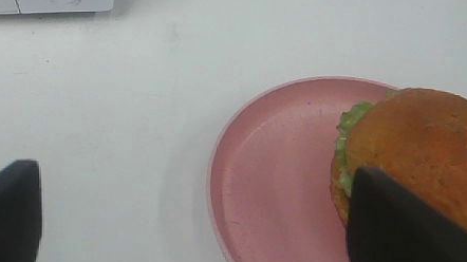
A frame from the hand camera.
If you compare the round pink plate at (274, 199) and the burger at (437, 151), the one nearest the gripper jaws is the burger.
